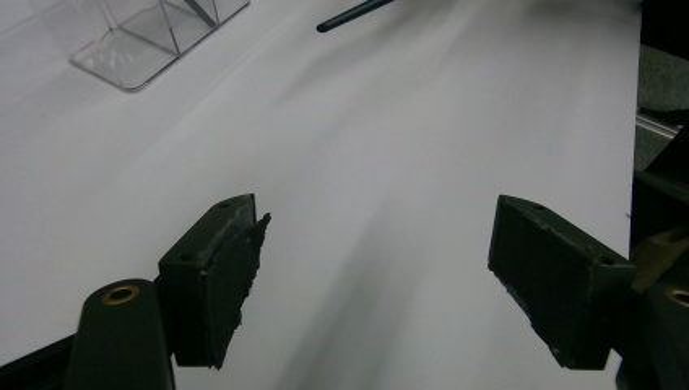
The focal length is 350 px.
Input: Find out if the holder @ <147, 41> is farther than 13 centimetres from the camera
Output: yes
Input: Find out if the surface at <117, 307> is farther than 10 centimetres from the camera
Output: no
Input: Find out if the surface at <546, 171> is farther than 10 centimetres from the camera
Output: yes
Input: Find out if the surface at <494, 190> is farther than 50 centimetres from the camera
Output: no
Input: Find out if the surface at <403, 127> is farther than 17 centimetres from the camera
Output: yes
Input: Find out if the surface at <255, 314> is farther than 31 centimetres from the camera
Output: no
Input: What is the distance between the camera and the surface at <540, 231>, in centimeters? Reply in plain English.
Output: The surface at <540, 231> lies at roughly 8.2 centimetres from the camera.
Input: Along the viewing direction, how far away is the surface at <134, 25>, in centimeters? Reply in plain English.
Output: The distance between the lens and the surface at <134, 25> is 24.9 centimetres.
